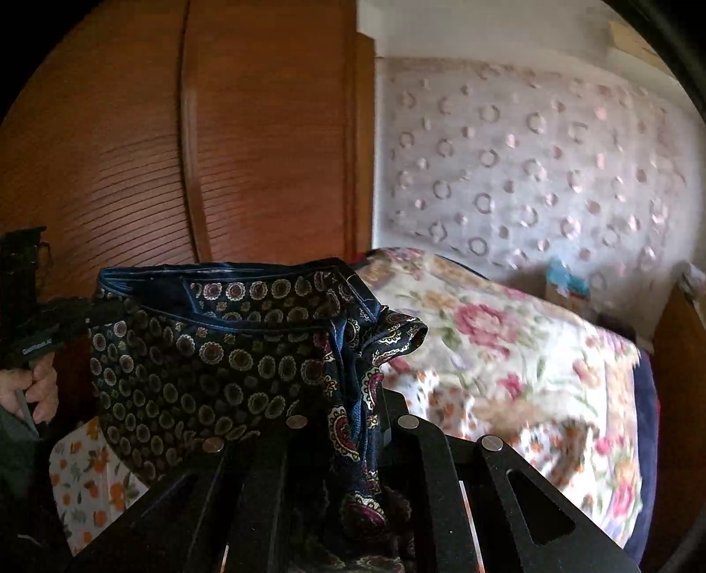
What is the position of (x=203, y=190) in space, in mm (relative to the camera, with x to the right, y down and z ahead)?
(-471, -334, 707)

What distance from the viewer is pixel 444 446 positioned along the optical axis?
0.069 m

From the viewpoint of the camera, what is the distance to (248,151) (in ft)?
2.514

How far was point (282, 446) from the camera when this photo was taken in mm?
71

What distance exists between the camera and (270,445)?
71 mm

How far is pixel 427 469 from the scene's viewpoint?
60mm

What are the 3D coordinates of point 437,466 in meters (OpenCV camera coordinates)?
(0.021, 0.045, 0.061)

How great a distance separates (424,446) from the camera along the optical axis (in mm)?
70

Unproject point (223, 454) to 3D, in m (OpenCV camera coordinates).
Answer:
(-0.038, 0.045, 0.063)

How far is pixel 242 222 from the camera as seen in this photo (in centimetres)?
86.0

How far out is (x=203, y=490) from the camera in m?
0.048

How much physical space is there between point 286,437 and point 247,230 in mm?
934

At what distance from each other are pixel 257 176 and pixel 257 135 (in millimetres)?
144

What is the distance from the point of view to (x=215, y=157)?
692 mm
